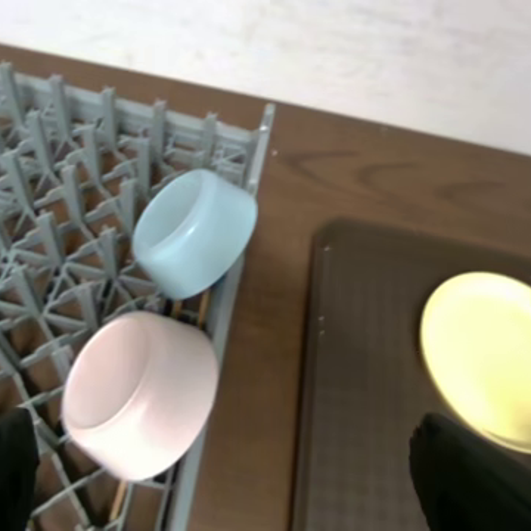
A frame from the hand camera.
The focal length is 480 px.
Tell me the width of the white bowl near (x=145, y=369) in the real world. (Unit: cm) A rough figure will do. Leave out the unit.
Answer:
10
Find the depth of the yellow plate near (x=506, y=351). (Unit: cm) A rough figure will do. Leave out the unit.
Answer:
49
